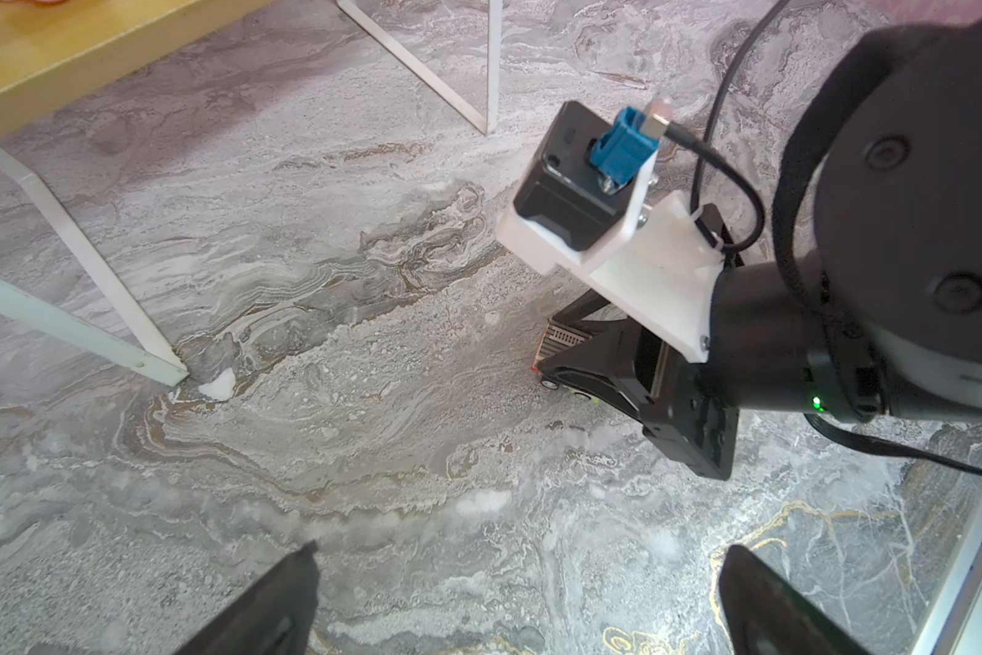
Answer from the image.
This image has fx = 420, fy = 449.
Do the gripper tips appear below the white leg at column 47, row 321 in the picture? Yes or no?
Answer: Yes.
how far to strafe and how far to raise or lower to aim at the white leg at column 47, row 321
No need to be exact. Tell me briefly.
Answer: About 8 inches to the left and 0 inches up.
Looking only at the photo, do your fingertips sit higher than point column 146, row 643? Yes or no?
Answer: Yes.
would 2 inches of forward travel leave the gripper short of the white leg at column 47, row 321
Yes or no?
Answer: yes
